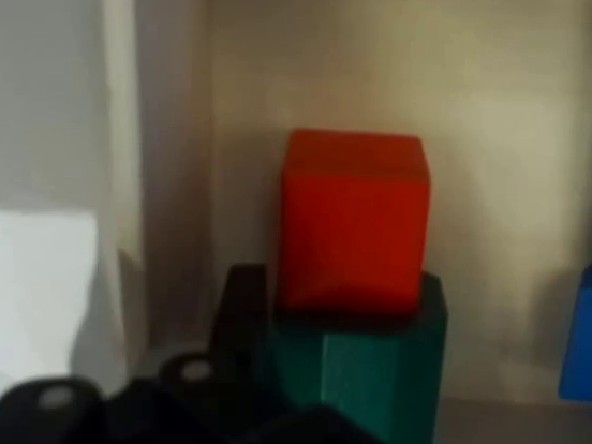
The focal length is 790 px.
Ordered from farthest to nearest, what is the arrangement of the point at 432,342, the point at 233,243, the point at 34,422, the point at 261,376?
the point at 233,243
the point at 432,342
the point at 261,376
the point at 34,422

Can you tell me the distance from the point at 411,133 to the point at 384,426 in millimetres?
67

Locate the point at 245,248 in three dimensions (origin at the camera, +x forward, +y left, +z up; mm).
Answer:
(195, 12, -6)

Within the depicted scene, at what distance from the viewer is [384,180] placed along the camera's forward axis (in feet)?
0.513

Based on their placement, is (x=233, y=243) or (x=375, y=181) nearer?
(x=375, y=181)

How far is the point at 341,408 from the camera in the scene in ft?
0.528

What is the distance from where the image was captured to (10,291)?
0.211 meters

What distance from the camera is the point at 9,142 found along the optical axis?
7.75 inches

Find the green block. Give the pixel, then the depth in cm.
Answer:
(375,373), 16.0 cm

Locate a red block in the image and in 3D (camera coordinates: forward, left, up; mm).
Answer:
(353,228), at (160, -12, -1)

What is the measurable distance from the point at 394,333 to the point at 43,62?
4.13 inches

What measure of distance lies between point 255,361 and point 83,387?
30 millimetres

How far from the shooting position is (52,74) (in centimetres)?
19.0

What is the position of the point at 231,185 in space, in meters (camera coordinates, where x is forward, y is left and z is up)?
(0.190, 0.015, 0.009)

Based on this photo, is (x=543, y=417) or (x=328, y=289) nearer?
(x=328, y=289)

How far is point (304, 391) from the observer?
161mm

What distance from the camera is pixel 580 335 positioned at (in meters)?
0.172

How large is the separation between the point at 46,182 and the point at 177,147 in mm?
59

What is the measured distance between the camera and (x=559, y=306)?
0.194 metres
